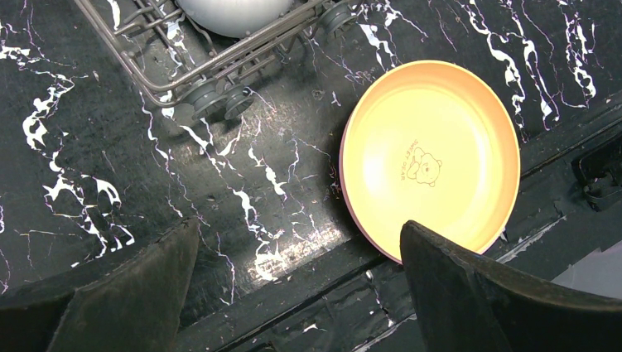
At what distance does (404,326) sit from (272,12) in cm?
32.2

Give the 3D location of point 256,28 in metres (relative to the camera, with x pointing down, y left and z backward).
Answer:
(-0.128, 0.048, -0.313)

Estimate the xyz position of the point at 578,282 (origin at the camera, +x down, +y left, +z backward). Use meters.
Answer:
(0.127, -0.317, -0.423)

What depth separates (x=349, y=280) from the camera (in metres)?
0.35

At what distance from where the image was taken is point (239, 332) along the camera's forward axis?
319 mm

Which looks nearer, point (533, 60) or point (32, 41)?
point (32, 41)

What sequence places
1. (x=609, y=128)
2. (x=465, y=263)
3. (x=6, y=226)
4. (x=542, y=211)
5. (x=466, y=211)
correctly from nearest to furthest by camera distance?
(x=465, y=263) < (x=6, y=226) < (x=466, y=211) < (x=542, y=211) < (x=609, y=128)

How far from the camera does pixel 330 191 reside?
1.153 feet

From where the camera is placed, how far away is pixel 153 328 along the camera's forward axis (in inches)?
4.11

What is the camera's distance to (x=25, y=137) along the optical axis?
0.28 metres

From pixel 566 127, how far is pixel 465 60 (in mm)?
160

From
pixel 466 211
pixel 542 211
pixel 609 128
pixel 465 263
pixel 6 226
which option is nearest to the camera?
pixel 465 263

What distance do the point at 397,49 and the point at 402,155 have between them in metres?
0.12

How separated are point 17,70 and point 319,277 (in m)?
0.32

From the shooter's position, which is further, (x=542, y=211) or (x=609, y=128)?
(x=609, y=128)

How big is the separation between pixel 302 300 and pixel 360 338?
0.230ft

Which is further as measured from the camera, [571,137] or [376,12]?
[571,137]

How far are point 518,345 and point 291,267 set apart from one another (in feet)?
0.91

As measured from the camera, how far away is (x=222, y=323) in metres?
0.32

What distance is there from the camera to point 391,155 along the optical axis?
1.171 feet

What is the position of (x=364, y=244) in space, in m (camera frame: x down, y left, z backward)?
(0.069, -0.053, -0.360)

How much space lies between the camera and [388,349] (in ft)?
1.15

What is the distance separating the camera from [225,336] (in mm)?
315
